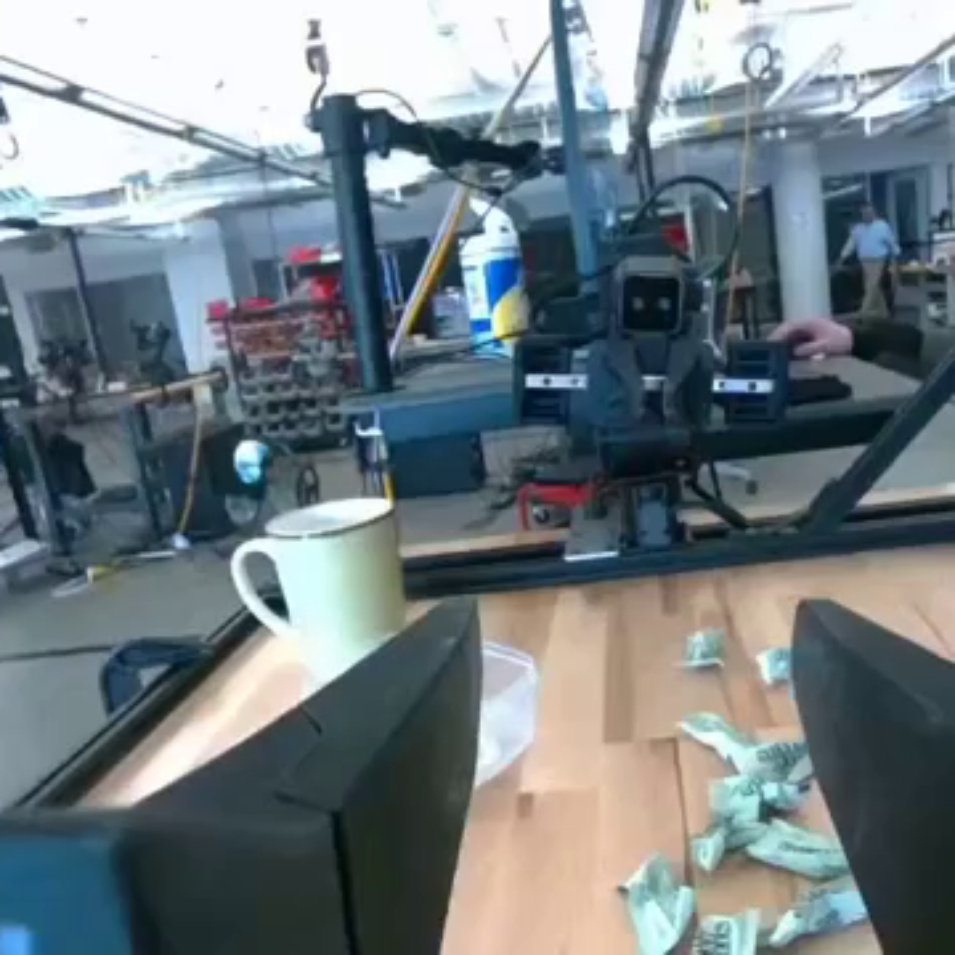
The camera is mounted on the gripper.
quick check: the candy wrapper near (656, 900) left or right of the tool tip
That's right.

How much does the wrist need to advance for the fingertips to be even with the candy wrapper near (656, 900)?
Something like 13.9 centimeters.

